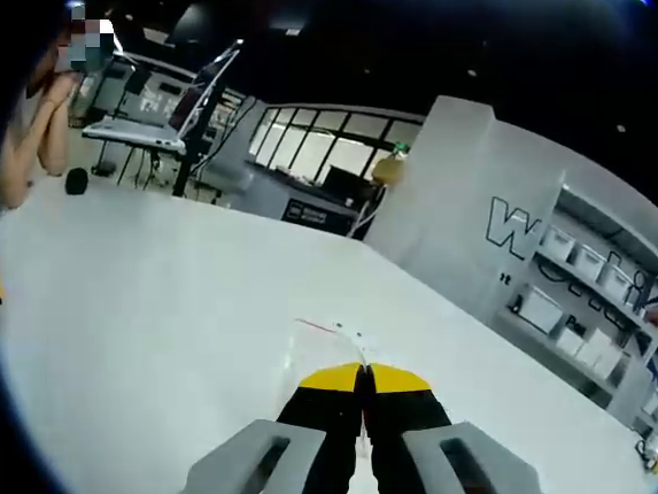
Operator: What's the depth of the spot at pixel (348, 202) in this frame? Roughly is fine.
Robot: approx. 107 inches
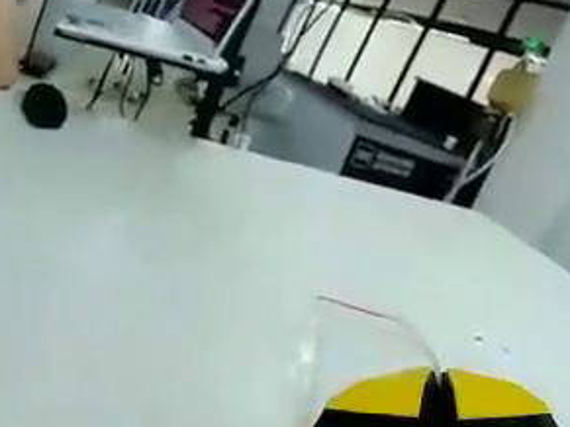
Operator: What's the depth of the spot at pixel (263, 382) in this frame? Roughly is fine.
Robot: approx. 10 inches
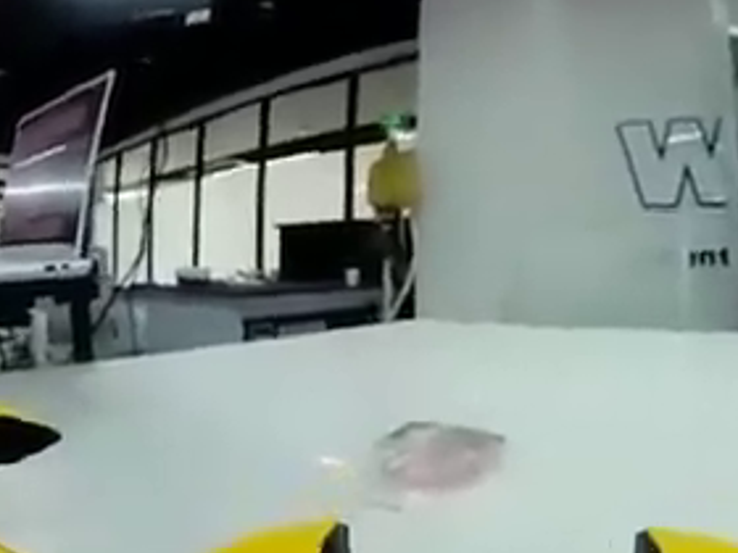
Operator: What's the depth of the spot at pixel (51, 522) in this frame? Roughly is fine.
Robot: approx. 10 inches
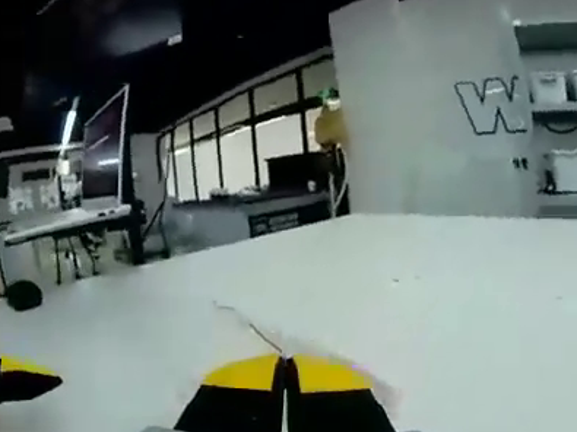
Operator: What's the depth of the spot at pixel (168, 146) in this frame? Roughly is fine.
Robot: approx. 211 inches
